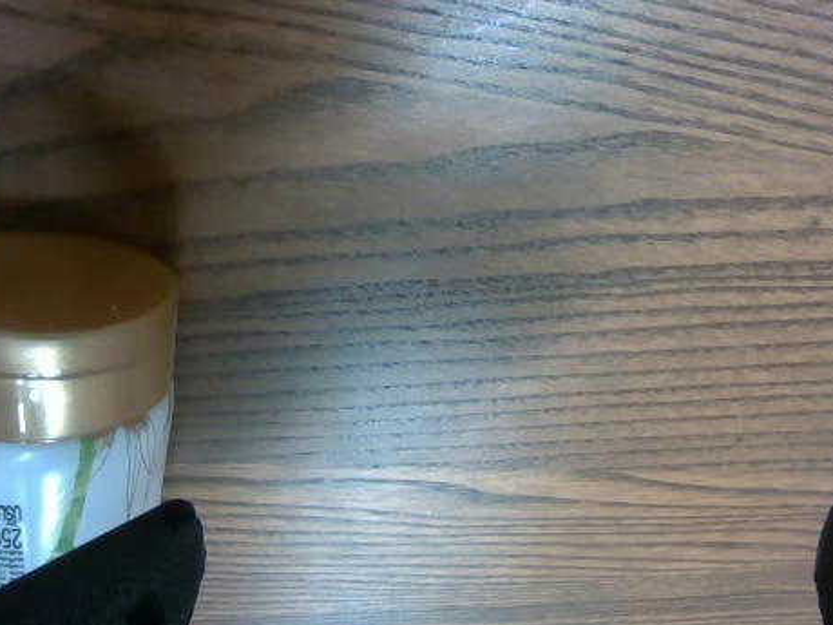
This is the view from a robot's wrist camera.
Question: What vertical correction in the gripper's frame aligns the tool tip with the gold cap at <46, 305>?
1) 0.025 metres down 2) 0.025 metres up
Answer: 2

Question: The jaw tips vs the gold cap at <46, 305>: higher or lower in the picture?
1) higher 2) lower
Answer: 2

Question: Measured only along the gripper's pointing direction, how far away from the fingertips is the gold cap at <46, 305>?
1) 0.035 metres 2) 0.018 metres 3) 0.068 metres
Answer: 1

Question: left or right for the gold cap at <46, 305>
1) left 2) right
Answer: 1

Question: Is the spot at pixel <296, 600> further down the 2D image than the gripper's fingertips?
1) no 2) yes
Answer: 2

